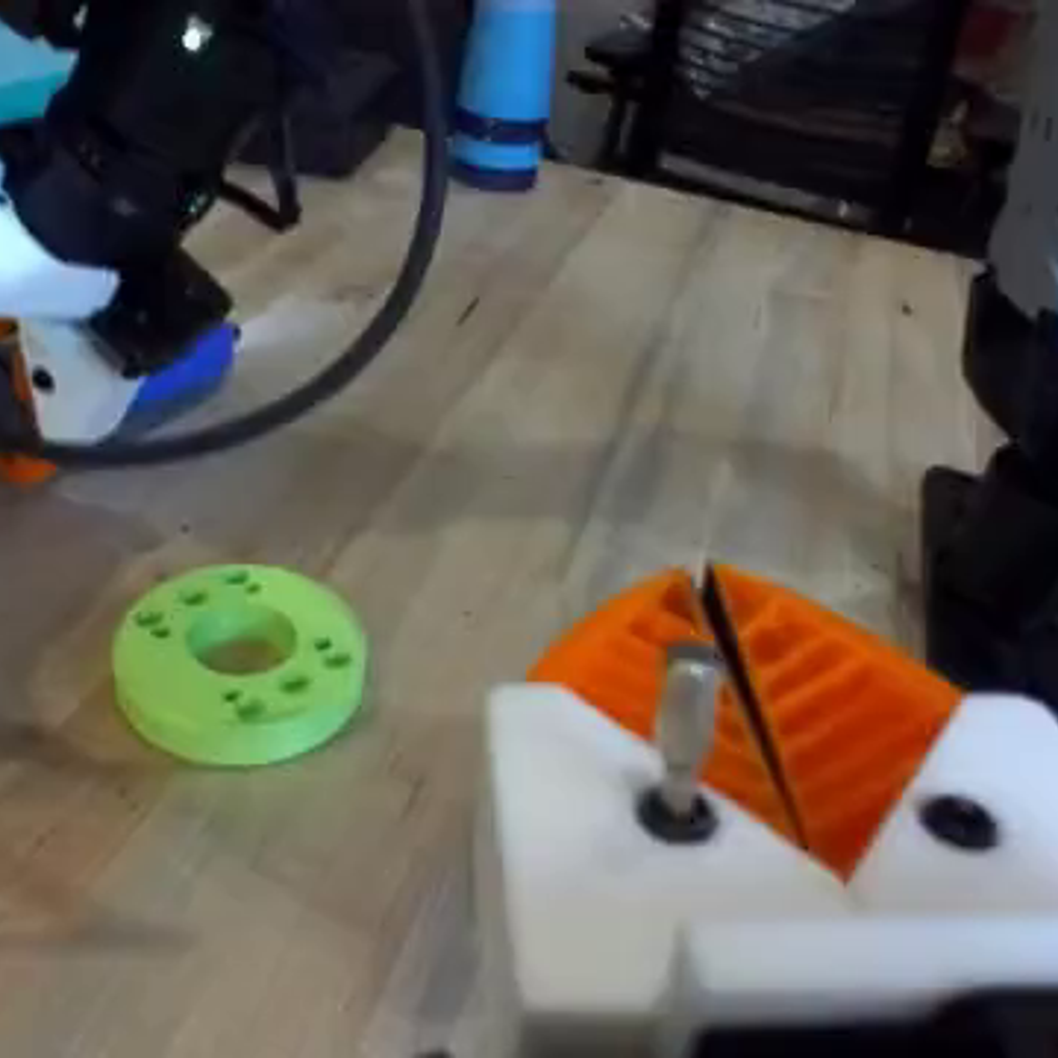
I'd like to know the width of the bright green disc.
A. 8.5 centimetres B. 12.6 centimetres
Answer: A. 8.5 centimetres
If I'm looking through this camera, how far away is the bright green disc?
A. 39.3 centimetres B. 89.3 centimetres C. 59.2 centimetres D. 134.7 centimetres
Answer: A. 39.3 centimetres
